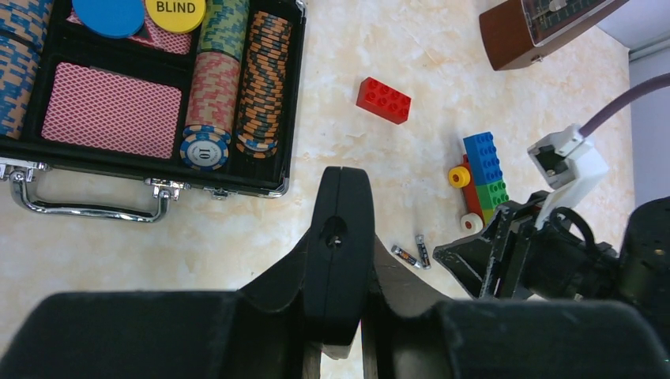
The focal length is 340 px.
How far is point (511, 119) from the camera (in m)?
0.54
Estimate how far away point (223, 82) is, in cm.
29.5
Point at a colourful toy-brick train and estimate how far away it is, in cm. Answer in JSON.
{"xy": [476, 177], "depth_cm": 43.8}
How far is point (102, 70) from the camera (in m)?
0.28
